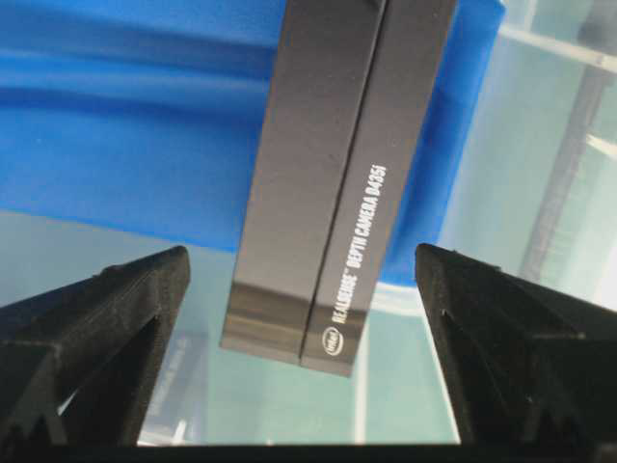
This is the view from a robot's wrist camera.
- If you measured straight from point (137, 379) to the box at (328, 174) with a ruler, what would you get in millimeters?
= 108
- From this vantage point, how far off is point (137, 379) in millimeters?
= 127
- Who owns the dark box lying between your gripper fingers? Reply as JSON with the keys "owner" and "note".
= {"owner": null, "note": "The photo doesn't show who owns the box, so I can't tell."}
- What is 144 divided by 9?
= 16
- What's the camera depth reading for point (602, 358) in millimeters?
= 84
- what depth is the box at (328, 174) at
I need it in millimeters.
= 213
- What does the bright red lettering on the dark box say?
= The lettering is white, not red.
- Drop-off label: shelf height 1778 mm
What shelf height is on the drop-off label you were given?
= 1778 mm
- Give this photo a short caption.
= Dark camera box between two gripper fingers
